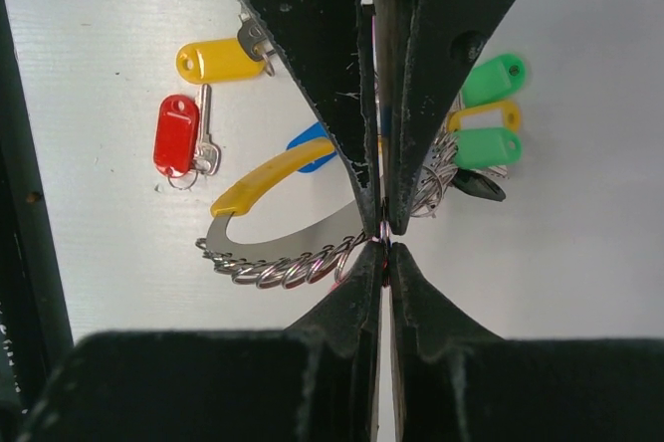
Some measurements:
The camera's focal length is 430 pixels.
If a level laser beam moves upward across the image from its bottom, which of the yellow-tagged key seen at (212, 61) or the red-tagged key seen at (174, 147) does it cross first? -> the red-tagged key
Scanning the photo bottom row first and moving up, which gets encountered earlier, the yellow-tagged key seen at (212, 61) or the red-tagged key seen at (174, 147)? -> the red-tagged key
